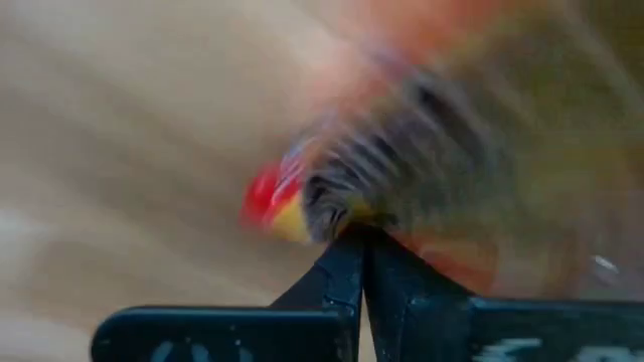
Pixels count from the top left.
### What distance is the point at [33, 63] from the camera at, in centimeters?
8.3 centimeters.

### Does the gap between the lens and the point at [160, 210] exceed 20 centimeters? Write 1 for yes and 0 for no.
0

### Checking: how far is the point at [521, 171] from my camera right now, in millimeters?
134 millimeters.

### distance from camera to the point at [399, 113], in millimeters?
112 millimeters.

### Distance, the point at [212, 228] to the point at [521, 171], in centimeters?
12.3 centimeters.

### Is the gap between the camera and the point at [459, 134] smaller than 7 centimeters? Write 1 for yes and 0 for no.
0

